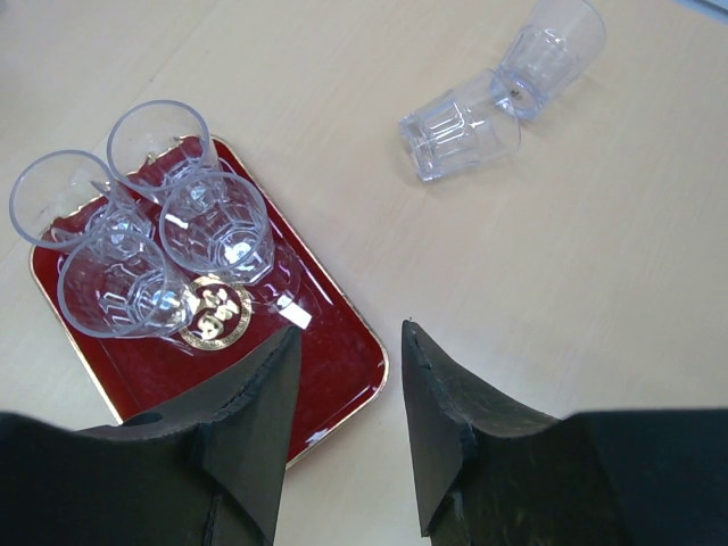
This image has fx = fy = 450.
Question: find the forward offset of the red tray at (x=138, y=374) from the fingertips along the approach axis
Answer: 67 millimeters along the approach axis.

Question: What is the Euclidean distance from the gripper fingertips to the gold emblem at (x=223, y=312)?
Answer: About 199 millimeters straight-line.

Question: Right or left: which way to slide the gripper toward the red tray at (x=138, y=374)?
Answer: I'd say left.

